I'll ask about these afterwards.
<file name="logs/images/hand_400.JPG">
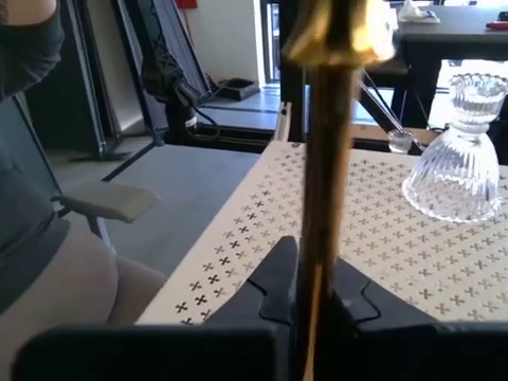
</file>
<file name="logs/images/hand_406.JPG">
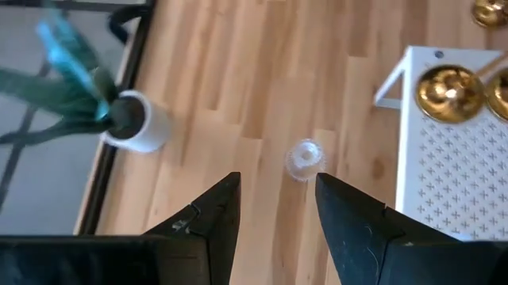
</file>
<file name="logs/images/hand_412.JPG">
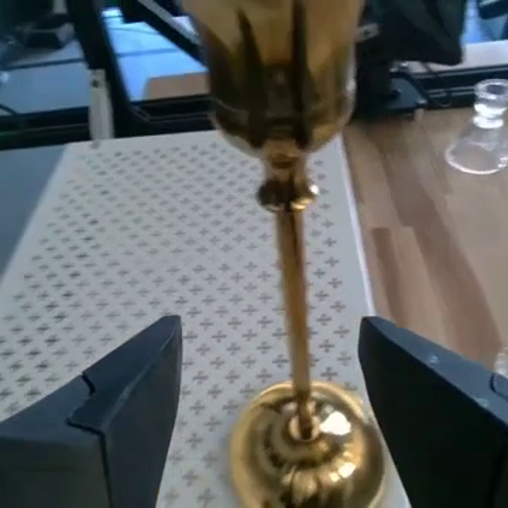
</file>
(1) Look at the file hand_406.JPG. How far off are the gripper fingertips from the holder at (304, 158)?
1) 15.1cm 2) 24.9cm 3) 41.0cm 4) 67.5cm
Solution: 2
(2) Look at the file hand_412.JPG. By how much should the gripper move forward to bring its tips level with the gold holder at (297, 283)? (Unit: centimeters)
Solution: 0.7cm
